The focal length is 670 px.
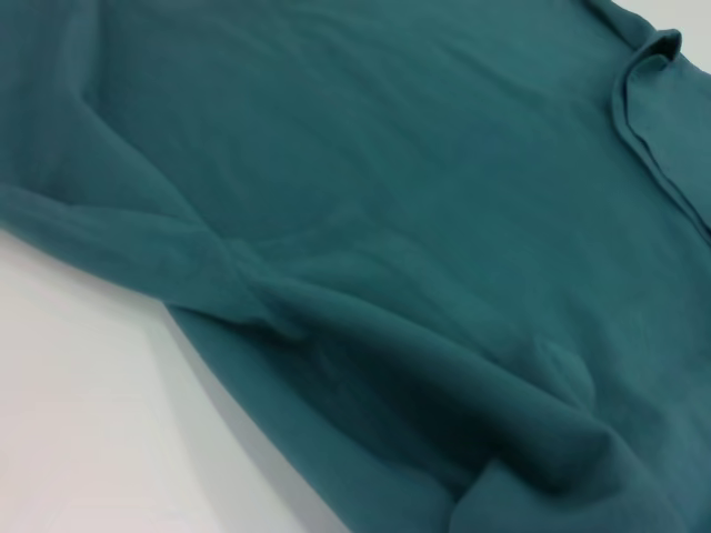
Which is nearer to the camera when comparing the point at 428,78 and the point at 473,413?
the point at 473,413

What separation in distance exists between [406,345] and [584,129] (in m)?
0.211

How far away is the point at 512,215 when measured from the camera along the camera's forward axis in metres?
0.335

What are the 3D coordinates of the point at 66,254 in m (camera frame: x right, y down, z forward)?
(-0.114, -0.006, 0.275)

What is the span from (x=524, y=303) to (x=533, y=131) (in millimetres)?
131

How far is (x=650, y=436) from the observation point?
0.260 m

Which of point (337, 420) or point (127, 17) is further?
point (127, 17)

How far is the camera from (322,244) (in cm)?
30.5

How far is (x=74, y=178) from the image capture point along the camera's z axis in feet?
1.004

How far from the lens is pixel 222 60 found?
39.3cm

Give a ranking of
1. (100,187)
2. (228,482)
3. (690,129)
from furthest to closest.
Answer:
(690,129) → (100,187) → (228,482)

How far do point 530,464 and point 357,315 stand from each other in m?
0.082

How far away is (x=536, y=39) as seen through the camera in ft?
1.499

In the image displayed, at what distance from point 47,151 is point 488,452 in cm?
23.6

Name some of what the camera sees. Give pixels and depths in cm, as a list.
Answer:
- blue shirt (389, 222): 32.1 cm

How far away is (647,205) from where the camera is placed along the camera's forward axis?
353 millimetres

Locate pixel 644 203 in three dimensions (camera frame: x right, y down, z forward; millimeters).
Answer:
(154, -34, 354)

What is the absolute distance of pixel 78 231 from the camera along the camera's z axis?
27.5cm
